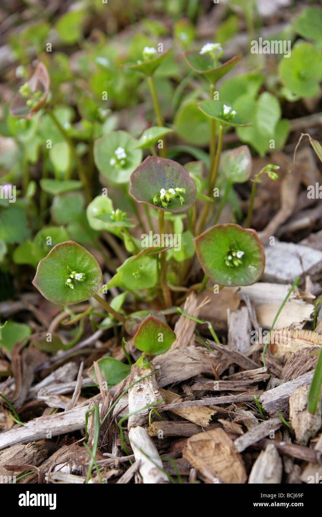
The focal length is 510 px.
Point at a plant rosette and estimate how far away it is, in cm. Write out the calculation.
Position in the image: (230, 254)
Edges: (196, 237), (263, 271)
Span in the image = sqrt((263 - 196)^2 + (271 - 237)^2) = 75 px
True span: about 3.2 cm
Depth = focal length * true span / span in the image = 510 * 3.2 / 75 = 21.8 cm
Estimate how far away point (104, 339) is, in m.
0.280
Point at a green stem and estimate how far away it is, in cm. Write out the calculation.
Position in the image: (211, 181)
Edges: (200, 233), (222, 127)
Span in the image = sqrt((222 - 200)^2 + (233 - 127)^2) = 108 px
True span: about 5.6 cm
Depth = focal length * true span / span in the image = 510 * 5.6 / 108 = 26.4 cm
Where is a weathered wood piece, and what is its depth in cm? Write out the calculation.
Position in the image: (215, 457)
Edges: (189, 438), (245, 480)
Span in the image = sqrt((245 - 189)^2 + (480 - 438)^2) = 70 px
True span: about 2.8 cm
Depth = focal length * true span / span in the image = 510 * 2.8 / 70 = 20.4 cm
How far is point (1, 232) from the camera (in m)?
0.290
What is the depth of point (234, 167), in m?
0.259
